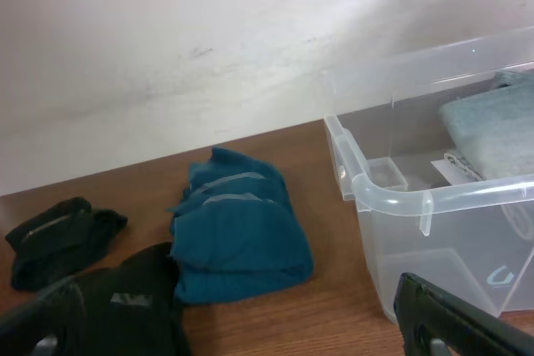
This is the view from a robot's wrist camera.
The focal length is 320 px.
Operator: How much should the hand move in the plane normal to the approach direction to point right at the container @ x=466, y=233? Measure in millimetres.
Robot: The alignment correction needed for the container @ x=466, y=233 in the tool frame is 126 millimeters to the right and 34 millimeters down.
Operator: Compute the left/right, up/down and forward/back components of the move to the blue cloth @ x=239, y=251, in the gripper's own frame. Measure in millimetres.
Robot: The fingertips will meet the blue cloth @ x=239, y=251 after a gripper-frame move of 2 millimeters to the left, 106 millimeters down and 150 millimeters forward.
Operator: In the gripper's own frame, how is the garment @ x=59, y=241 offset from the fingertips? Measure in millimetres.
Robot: The fingertips will meet the garment @ x=59, y=241 after a gripper-frame move of 224 millimeters to the left, 169 millimeters down and 245 millimeters forward.
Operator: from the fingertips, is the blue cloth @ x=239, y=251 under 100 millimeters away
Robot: Nope.
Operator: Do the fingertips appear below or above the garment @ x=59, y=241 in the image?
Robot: The fingertips appear below the garment @ x=59, y=241 in the image.
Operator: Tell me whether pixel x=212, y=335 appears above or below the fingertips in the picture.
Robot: In the picture, pixel x=212, y=335 is below the fingertips.
